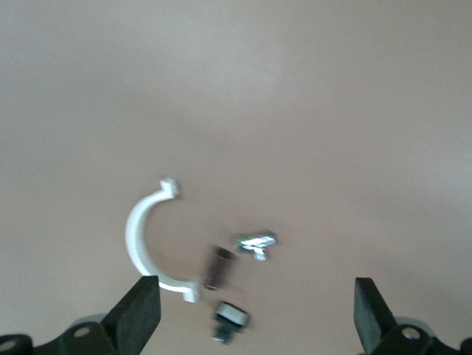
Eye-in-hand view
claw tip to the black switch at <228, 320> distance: 39.5 centimeters
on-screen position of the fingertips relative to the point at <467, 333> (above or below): above
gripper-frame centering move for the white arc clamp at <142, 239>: 21.7 centimeters to the left, 8.7 centimeters down
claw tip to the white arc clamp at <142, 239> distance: 44.9 centimeters
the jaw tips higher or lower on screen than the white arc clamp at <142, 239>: lower
